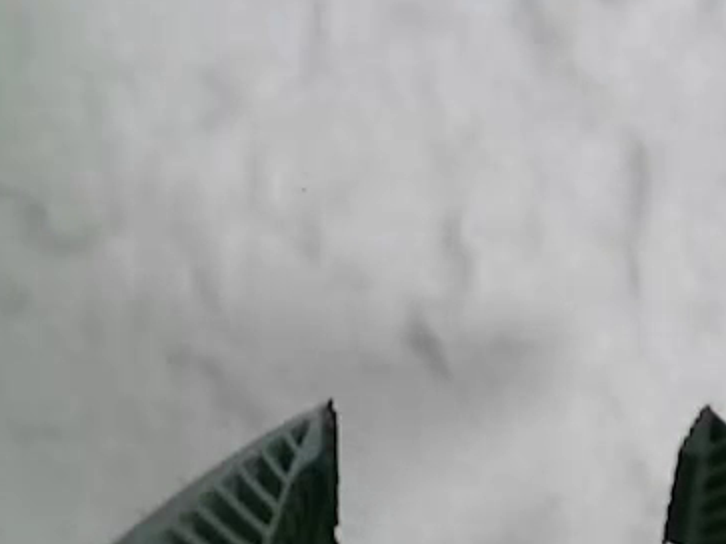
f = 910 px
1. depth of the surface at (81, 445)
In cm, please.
14.9
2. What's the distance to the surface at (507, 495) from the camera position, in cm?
13.9
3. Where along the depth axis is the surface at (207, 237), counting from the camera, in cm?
14.4
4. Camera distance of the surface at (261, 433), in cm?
14.4
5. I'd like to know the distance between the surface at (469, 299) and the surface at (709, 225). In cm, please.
3.7
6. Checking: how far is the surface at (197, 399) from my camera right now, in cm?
14.5
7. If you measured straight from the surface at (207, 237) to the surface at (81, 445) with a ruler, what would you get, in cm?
4.0
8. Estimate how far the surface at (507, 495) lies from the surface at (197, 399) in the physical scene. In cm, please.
5.1
